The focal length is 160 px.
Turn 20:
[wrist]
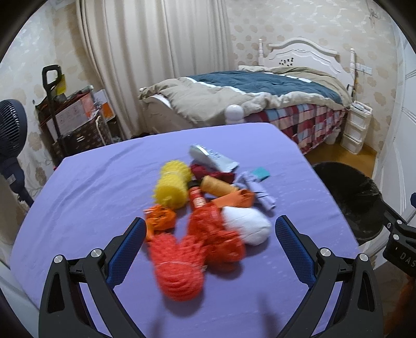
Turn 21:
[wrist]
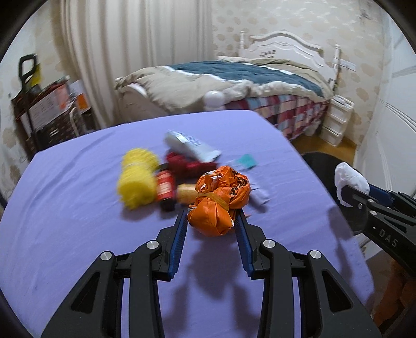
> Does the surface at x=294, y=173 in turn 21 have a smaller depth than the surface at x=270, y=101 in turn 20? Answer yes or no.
yes
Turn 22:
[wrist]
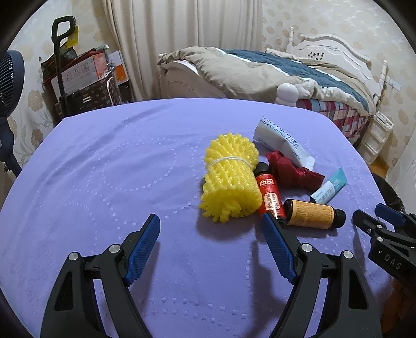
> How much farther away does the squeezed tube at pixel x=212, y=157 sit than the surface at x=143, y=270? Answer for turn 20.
about 4.8 inches
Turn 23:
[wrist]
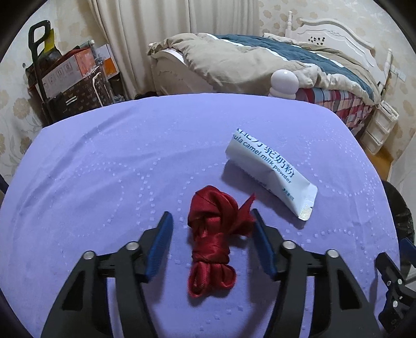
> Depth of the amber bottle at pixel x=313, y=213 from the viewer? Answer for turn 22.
about 4.6 inches
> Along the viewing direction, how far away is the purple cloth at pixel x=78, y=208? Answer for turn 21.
about 7.0 inches
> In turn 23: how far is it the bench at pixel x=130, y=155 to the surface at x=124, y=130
about 2.5 inches
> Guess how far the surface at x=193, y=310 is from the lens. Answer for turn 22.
about 3.4 inches
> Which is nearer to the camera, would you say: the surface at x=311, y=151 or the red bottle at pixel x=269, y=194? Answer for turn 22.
the red bottle at pixel x=269, y=194
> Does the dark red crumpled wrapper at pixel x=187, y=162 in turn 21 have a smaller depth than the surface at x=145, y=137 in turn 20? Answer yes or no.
yes
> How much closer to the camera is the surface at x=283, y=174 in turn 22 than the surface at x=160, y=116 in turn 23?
2.8 inches
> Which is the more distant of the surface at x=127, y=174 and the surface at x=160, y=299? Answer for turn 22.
the surface at x=127, y=174
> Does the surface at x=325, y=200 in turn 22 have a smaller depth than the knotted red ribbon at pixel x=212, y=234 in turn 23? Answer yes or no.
no
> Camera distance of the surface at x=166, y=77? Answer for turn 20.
about 66.8 inches
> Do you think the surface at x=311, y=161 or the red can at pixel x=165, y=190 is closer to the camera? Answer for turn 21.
the red can at pixel x=165, y=190
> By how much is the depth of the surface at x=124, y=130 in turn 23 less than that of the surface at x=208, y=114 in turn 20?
12.9 inches
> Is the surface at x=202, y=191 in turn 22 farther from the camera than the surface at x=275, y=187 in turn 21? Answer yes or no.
no
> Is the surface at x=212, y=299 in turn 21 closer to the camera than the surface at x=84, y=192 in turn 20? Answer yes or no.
yes
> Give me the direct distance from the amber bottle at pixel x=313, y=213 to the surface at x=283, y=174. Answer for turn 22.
about 1.9 inches
